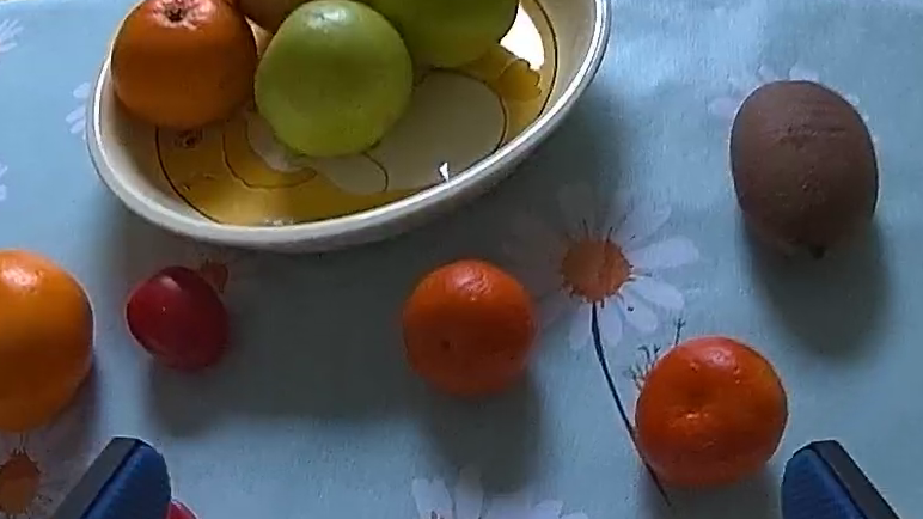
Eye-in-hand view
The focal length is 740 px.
Which side edge of the image is the brown kiwi-like fruit located at (x=802, y=156) not nearer to than the small orange located at (x=464, y=318), right or left?
Left.
To stop the small orange located at (x=464, y=318) from being pushed sideways into the brown kiwi-like fruit located at (x=802, y=156), which side of the small orange located at (x=464, y=318) should a stopper go on, left or right, as the camera sees it?
Right.
